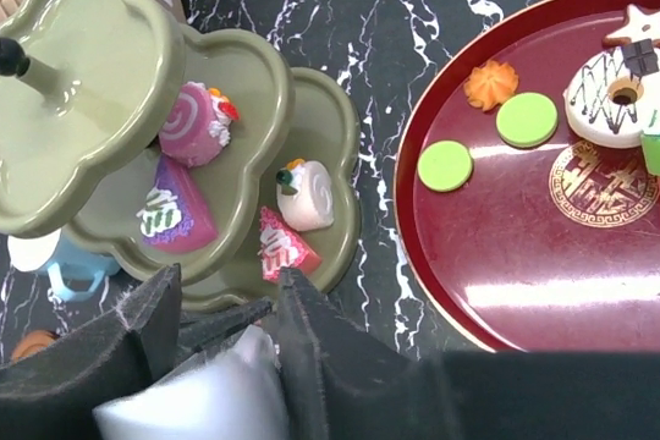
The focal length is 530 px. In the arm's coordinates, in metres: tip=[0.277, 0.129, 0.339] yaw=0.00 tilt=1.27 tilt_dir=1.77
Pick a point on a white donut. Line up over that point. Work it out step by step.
White donut: pixel (608, 121)
Spot straight below the gripper: (466, 355)
Gap right in the picture ≈ 0.120 m
Gap up in the picture ≈ 0.136 m
Picture right, in the arm's axes = (cos(yaw), sin(yaw)) = (cos(0.00), sin(0.00)) = (1.000, 0.000)
Picture up, in the arm's axes = (-sin(yaw), cos(yaw)) = (0.000, 1.000)
Move = gap right · picture right + gap up · picture up = 0.120 · (1.000, 0.000) + 0.136 · (0.000, 1.000) = (0.120, 0.136) m
Goal = tip + move = (0.277, 0.129) + (0.120, 0.136) = (0.397, 0.265) m
Distance to move = √(0.120² + 0.136²) = 0.181 m
Lined up before moving (within 0.02 m)? 0.181 ≥ 0.02, so no
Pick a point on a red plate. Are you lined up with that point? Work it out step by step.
Red plate: pixel (553, 271)
Spot straight below the gripper: (466, 355)
Gap right in the picture ≈ 0.069 m
Gap up in the picture ≈ 0.056 m
Picture right, in the arm's axes = (cos(yaw), sin(yaw)) = (cos(0.00), sin(0.00)) = (1.000, 0.000)
Picture up, in the arm's axes = (-sin(yaw), cos(yaw)) = (0.000, 1.000)
Move = gap right · picture right + gap up · picture up = 0.069 · (1.000, 0.000) + 0.056 · (0.000, 1.000) = (0.069, 0.056) m
Goal = tip + move = (0.277, 0.129) + (0.069, 0.056) = (0.346, 0.185) m
Distance to move = √(0.069² + 0.056²) = 0.089 m
Lined up (within 0.02 m)? 0.089 ≥ 0.02, so no
